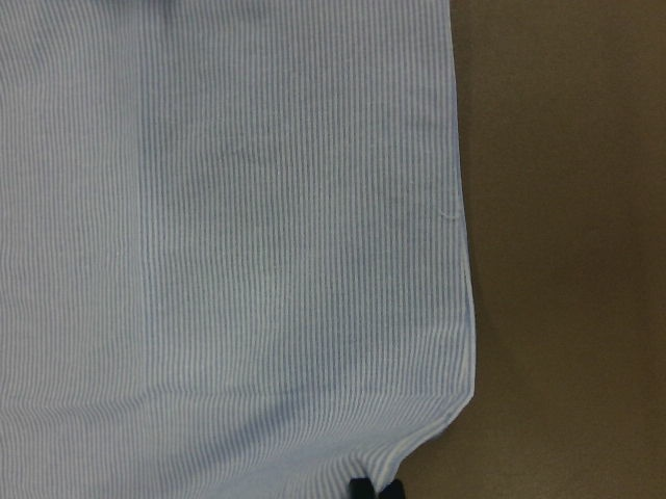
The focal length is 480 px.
| distance camera to point (80,21) | 23.5 centimeters |
| depth at point (392,331) | 21.9 centimeters |
| point (646,172) distance from viewpoint | 20.7 centimeters |
| viewer distance to point (284,484) | 19.4 centimeters |
| point (249,88) depth estimate | 22.5 centimeters |
| range point (392,331) to point (80,21) | 21.3 centimeters |
| depth of point (179,465) | 23.0 centimeters |
| sensor-to-point (464,463) distance | 21.9 centimeters |
